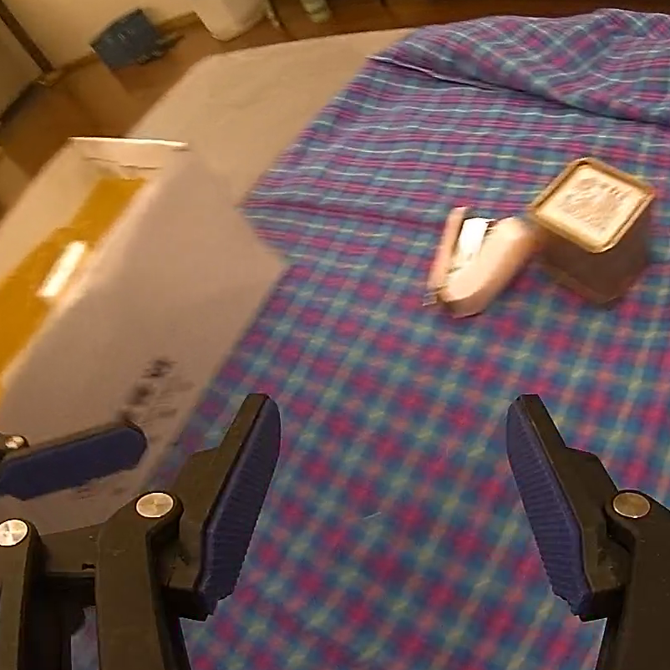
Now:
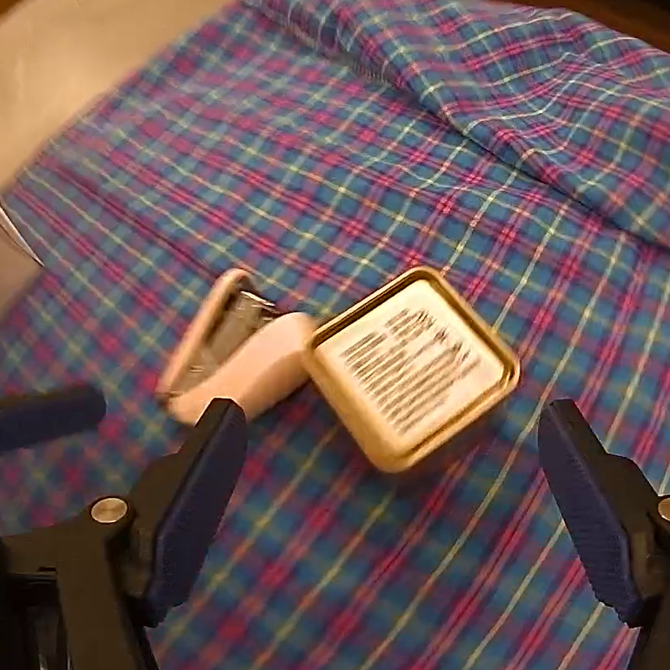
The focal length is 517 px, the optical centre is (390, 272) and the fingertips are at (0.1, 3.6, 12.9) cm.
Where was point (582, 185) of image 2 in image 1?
[655, 112]
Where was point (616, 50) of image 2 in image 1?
[650, 25]
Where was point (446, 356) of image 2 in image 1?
[610, 193]
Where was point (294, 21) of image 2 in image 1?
[422, 64]
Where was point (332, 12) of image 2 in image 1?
[451, 50]
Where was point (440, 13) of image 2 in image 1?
[524, 33]
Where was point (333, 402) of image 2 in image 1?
[558, 231]
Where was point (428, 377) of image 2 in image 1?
[604, 204]
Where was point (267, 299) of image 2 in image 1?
[488, 218]
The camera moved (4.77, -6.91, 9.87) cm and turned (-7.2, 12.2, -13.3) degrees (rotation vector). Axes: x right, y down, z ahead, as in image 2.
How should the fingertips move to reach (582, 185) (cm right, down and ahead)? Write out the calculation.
Same point in image 1: (655, 112)
Lens distortion: too large to triangulate
Depth ≈ 21.3 cm
Right of the camera ≈ 8.4 cm
Down from the camera ≈ -3.8 cm
Offset = (right, down, depth) − fingertips = (8.4, -3.8, 21.3) − (0.1, 3.6, 12.9) = (8.3, -7.4, 8.4) cm
If I closed now, would that point be between the fingertips? no
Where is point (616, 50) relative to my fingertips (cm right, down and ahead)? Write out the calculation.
Same point in image 1: (650, 25)
Lens distortion: too large to triangulate
Depth ≈ 27.0 cm
Right of the camera ≈ 13.6 cm
Down from the camera ≈ -13.4 cm
Offset = (right, down, depth) − fingertips = (13.6, -13.4, 27.0) − (0.1, 3.6, 12.9) = (13.5, -17.0, 14.1) cm
If I closed now, would that point be between the fingertips? no
